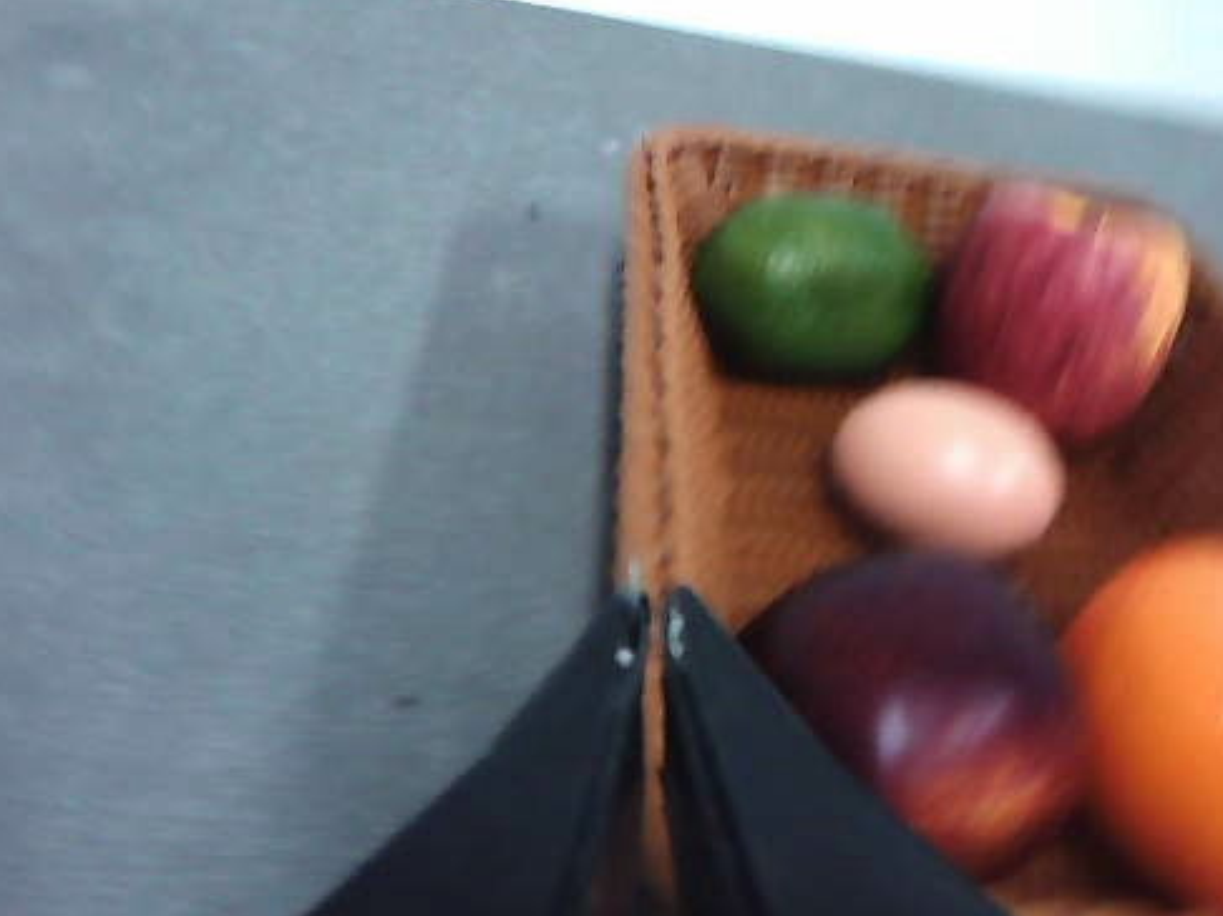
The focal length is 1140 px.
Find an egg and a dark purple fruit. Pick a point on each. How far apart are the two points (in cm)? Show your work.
Egg: pixel (949, 466), depth: about 29.2 cm
Dark purple fruit: pixel (934, 695), depth: about 19.5 cm
Difference across the image: about 4.0 cm
Depth difference = 29.2 - 19.5 = 9.7 cm
Straight-line distance = sqrt(difference across the image^2 + depth difference^2) = sqrt(4.0^2 + 9.7^2) = 10.5 cm
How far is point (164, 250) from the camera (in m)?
0.40
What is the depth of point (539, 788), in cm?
8.6
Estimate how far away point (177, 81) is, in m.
0.52
